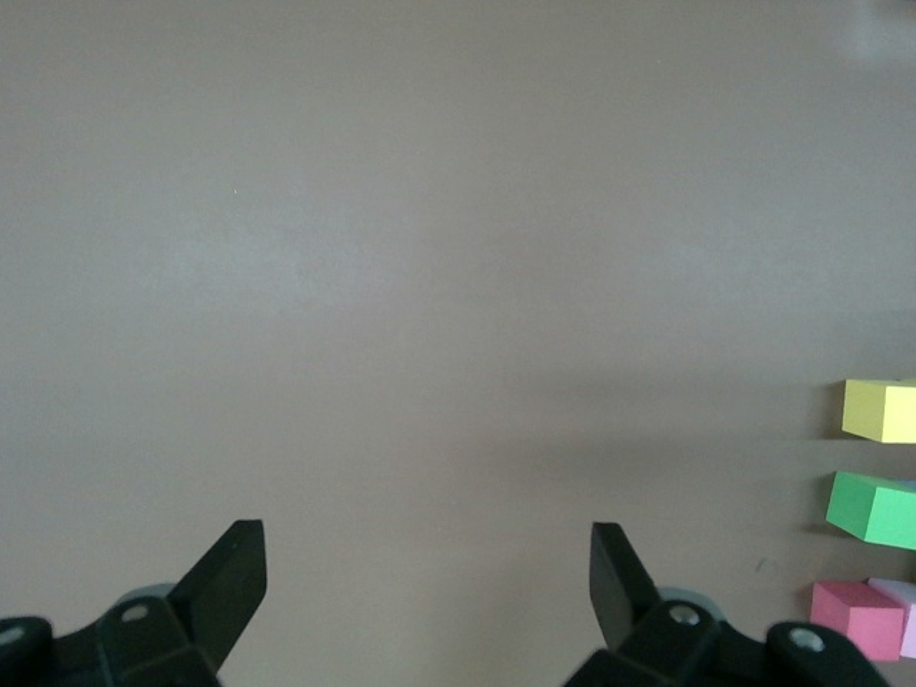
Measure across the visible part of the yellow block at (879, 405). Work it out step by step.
Real size ≈ 6.4 cm
Opposite edges: (879, 381), (879, 441)
Size in the image = 441 - 381 = 60 px
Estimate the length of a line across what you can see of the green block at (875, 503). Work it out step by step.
Real size ≈ 7.0 cm
Opposite edges: (869, 542), (880, 478)
Size in the image = sqrt((880 - 869)^2 + (542 - 478)^2) = 65 px
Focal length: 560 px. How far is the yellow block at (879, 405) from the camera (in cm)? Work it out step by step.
Depth = focal length * real size / size in the image = 560 * 6.4 / 60 = 59.7 cm
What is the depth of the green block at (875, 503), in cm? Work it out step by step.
Depth = focal length * real size / size in the image = 560 * 7.0 / 65 = 60.3 cm
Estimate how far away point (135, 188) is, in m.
0.603
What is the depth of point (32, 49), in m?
0.590
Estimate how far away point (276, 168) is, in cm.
60.5
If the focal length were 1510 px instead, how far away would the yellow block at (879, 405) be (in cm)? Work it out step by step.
Depth = focal length * real size / size in the image = 1510 * 6.4 / 60 = 161.1 cm
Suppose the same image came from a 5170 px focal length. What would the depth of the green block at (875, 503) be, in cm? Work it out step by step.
Depth = focal length * real size / size in the image = 5170 * 7.0 / 65 = 556.8 cm
